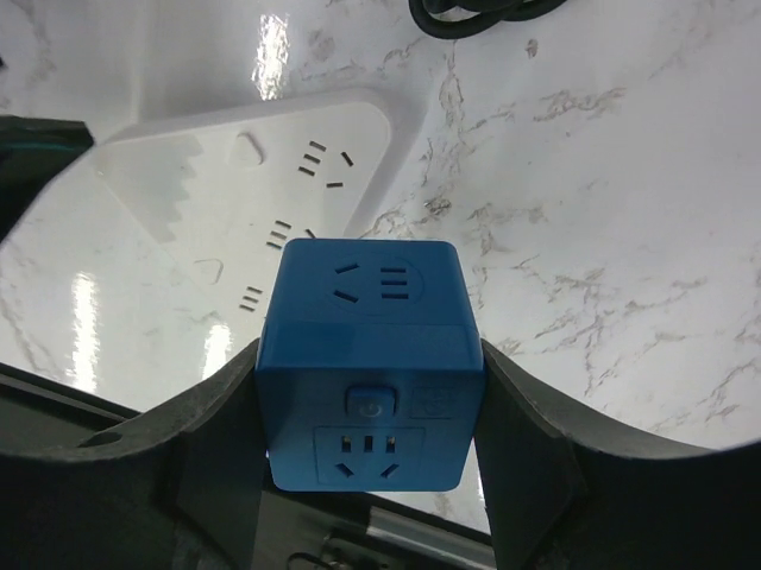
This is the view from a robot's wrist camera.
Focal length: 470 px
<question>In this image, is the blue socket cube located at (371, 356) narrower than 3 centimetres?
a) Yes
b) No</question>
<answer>b)</answer>
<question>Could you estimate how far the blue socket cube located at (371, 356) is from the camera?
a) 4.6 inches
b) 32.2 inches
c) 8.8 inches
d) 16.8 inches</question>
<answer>a)</answer>
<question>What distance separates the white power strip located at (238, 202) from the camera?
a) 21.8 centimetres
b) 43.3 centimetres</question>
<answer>a)</answer>
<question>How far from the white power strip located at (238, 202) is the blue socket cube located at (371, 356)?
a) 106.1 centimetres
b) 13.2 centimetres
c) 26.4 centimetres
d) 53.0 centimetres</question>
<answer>b)</answer>
